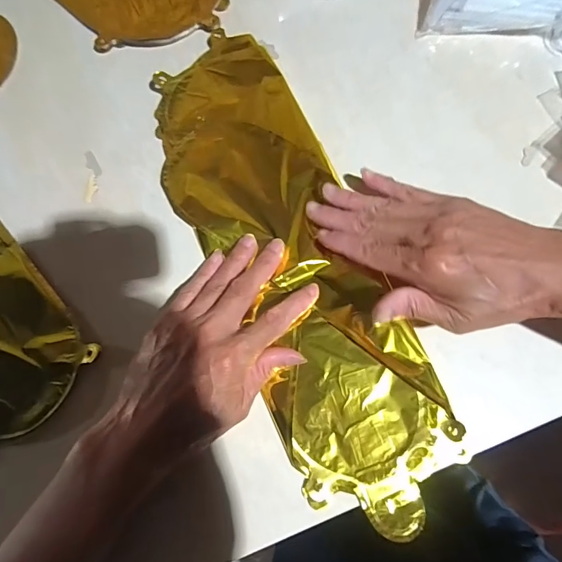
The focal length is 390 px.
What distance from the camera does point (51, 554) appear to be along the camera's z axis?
8.97 inches

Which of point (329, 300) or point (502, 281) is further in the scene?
point (329, 300)

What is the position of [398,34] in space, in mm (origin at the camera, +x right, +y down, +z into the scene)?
(114, -240, 375)

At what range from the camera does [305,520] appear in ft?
0.907

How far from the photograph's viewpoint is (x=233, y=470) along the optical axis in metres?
0.287

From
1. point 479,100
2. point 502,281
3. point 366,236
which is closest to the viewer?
point 502,281

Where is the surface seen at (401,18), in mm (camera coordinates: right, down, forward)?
(118, -257, 378)

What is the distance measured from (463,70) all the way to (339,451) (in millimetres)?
363

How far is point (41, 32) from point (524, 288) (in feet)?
1.606

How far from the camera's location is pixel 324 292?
31.5 cm

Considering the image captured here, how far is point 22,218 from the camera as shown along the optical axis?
33.8 cm

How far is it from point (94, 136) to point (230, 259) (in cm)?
18.2

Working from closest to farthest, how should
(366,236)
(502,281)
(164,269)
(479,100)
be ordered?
1. (502,281)
2. (366,236)
3. (164,269)
4. (479,100)

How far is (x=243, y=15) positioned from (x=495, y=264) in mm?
334

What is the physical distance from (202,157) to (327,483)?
0.282 metres

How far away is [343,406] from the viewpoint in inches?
11.50

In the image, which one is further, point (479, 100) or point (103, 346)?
point (479, 100)

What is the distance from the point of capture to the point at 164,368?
263 millimetres

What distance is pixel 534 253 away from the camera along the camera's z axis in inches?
9.85

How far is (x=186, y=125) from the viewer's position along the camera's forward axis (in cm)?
34.7

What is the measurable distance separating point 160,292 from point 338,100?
24.1 centimetres

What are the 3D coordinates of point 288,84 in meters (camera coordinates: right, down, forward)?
(0.007, -0.182, 0.358)

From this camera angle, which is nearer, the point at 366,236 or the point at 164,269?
the point at 366,236
